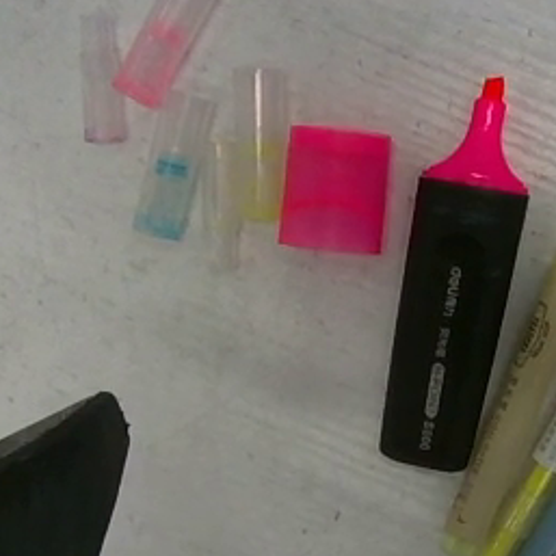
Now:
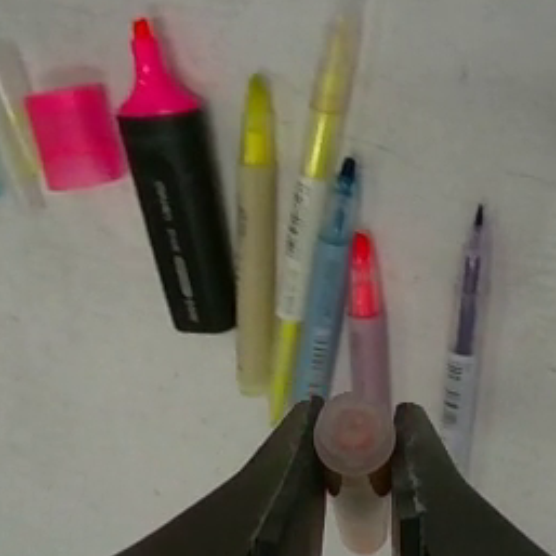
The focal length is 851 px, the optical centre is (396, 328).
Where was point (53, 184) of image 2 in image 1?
[285, 238]
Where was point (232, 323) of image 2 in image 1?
[465, 462]
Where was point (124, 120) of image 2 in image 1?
[431, 184]
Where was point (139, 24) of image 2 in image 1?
[492, 83]
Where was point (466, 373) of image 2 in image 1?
out of view
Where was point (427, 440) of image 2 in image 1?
on the gripper
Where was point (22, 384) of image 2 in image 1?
hidden
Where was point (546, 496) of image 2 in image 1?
out of view
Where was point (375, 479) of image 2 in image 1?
moved
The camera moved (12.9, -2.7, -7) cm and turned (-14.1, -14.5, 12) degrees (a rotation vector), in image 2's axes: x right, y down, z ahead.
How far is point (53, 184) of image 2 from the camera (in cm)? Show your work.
Match in image 1: (285, 238)
Lens distortion: small
Without the rotation = (285, 238) rotated by (14.1, 14.5, -12) degrees = (461, 21)
Parallax in x = 461 − 53 = 408 px
Pixels from centre = 461 − 396 = 65 px
Depth = (focal length × move right − pixels from centre × move ahead) ÷ parallax = (851 × 12.9 − 65 × (-7)) ÷ 408 = (10977.9 − (-455)) ÷ 408 = 11432.9 ÷ 408 = 28.0 cm
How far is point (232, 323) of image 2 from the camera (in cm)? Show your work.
Match in image 1: (465, 462)
Lens distortion: small
Without the rotation = (465, 462) rotated by (14.1, 14.5, -12) degrees = (695, 212)
Parallax in x = 695 − 232 = 463 px
Pixels from centre = 695 − 396 = 299 px
Depth = (focal length × move right − pixels from centre × move ahead) ÷ parallax = (851 × 12.9 − 299 × (-7)) ÷ 463 = (10977.9 − (-2093)) ÷ 463 = 13070.9 ÷ 463 = 28.2 cm
